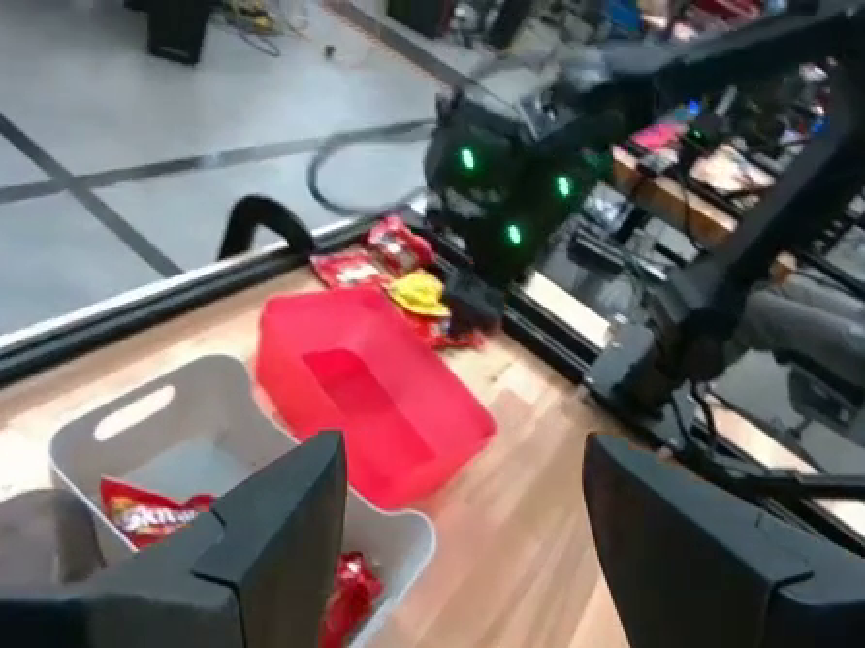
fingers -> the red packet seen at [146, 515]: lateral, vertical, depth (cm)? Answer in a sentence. For the jaws to reach the red packet seen at [146, 515], they need to travel 17.2 cm left, 16.3 cm down and 22.3 cm forward.
